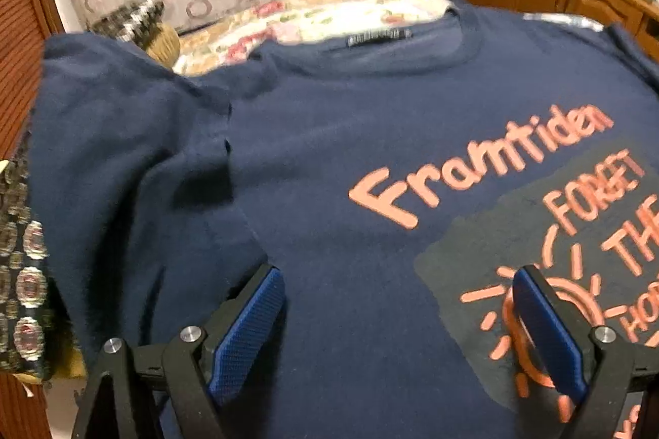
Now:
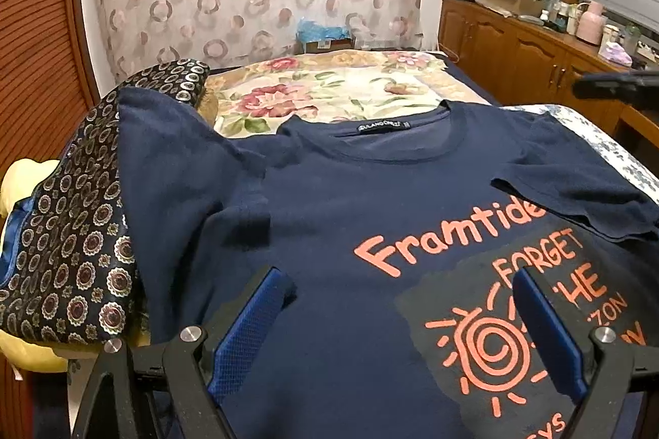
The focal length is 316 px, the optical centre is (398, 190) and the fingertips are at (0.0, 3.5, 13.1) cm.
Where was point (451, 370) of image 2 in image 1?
[501, 363]
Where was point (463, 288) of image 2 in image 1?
[509, 235]
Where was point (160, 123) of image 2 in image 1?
[81, 66]
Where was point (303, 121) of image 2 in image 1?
[281, 45]
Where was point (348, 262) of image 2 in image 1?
[342, 210]
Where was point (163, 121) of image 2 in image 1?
[86, 63]
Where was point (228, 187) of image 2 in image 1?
[180, 131]
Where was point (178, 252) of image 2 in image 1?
[101, 227]
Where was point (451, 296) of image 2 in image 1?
[494, 249]
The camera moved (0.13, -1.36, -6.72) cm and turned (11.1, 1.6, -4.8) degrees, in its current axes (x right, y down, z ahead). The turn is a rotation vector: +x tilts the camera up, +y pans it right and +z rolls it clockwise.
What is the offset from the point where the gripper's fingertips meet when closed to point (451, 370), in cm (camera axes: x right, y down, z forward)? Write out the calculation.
Match in image 1: (501, 363)
Lens distortion: large, but it has little effect on this depth
With the camera's turn undone = (501, 363) rotated by (-11.1, -1.6, 4.8) degrees = (486, 460)
Disparity in y = 460 - 370 = 90 px
Pixels from centre = 460 - 190 = 270 px
Depth = (focal length * move down - pixels from centre * move ahead) / disparity = (316 * (-1.36) - 270 * (-6.72)) / 90 = (-429.76 - (-1814.4)) / 90 = 1384.64 / 90 = 15.4 cm
Right of the camera ~ 3.0 cm
Down from the camera ~ 10.1 cm
From the fingertips = (right, down, depth) - fingertips = (3.0, 10.1, 15.4) - (0.0, 3.5, 13.1) = (3.0, 6.6, 2.3) cm
Would the fingertips close on that exact spot? no
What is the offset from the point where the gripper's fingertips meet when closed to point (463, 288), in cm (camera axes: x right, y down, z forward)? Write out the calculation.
Match in image 1: (509, 235)
Lens distortion: small
With the camera's turn undone = (509, 235) rotated by (-11.1, -1.6, 4.8) degrees = (498, 309)
Disparity in x = 498 - 463 = 35 px
Pixels from centre = 498 - 398 = 100 px
Depth = (focal length * move right - pixels from centre * move ahead) / disparity = (316 * 0.13 - 100 * (-6.72)) / 35 = (41.08 - (-672)) / 35 = 713.08 / 35 = 20.4 cm
Right of the camera ~ 4.4 cm
Down from the camera ~ 6.6 cm
From the fingertips = (right, down, depth) - fingertips = (4.4, 6.6, 20.4) - (0.0, 3.5, 13.1) = (4.4, 3.1, 7.3) cm
Would the fingertips close on that exact spot? no
